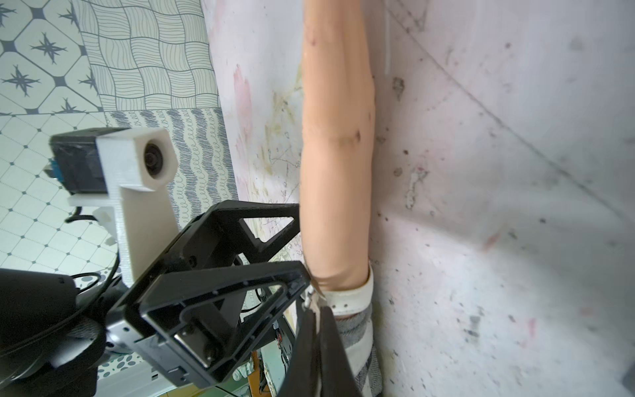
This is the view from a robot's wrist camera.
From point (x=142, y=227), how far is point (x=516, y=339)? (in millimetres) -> Somewhere around 195 millimetres.
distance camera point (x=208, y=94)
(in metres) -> It's about 0.610 metres away.
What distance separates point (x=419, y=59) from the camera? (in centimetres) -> 9.9 centimetres.
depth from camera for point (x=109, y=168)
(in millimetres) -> It's roughly 112 millimetres from the lens.
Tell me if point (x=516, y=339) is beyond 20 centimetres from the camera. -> No.
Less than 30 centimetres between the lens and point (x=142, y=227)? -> Yes.
